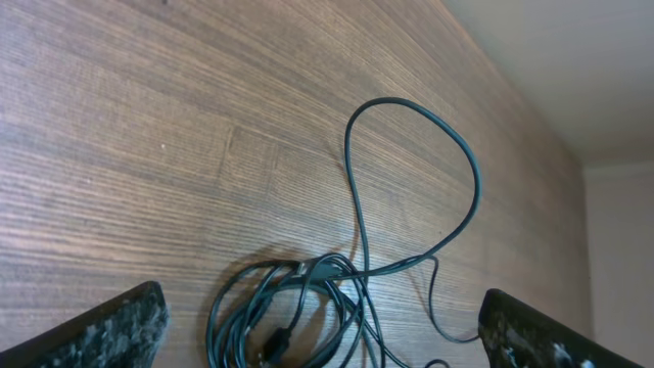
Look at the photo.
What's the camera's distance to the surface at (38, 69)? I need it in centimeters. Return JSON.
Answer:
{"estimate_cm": 15.6}
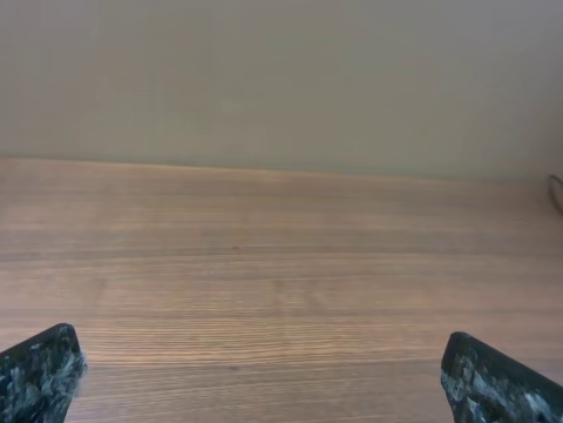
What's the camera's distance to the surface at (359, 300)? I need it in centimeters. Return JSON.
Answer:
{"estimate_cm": 38.0}
